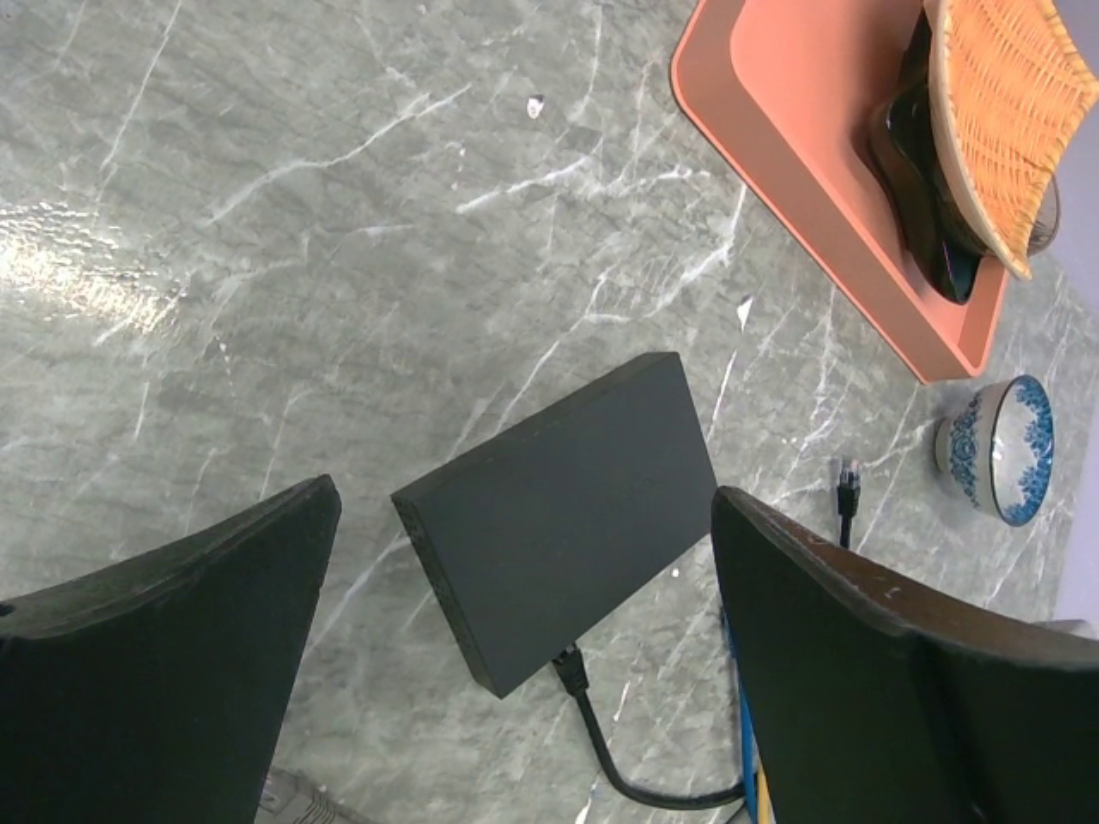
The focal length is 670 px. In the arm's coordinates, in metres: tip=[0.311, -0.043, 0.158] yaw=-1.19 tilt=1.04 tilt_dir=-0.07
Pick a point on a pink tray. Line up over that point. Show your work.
Pink tray: pixel (780, 81)
Going straight down, the gripper lands at: (316, 462)
Error right in the image ≈ 0.261 m
Error up in the image ≈ 0.223 m
Image right, in the arm's axes = (cos(yaw), sin(yaw)) = (cos(-1.19), sin(-1.19)) = (0.372, -0.928)
Image up, in the arm's axes = (-sin(yaw), cos(yaw)) = (0.928, 0.372)
Move = error right * image right + error up * image up = 0.261 * (0.372, -0.928) + 0.223 * (0.928, 0.372) = (0.304, -0.159) m
Goal = tip + move = (0.311, -0.043) + (0.304, -0.159) = (0.615, -0.202) m
Length of the move = sqrt(0.304^2 + (-0.159)^2) = 0.343 m
Lined up before the move (within 0.02 m)? 0.343 >= 0.02, so no
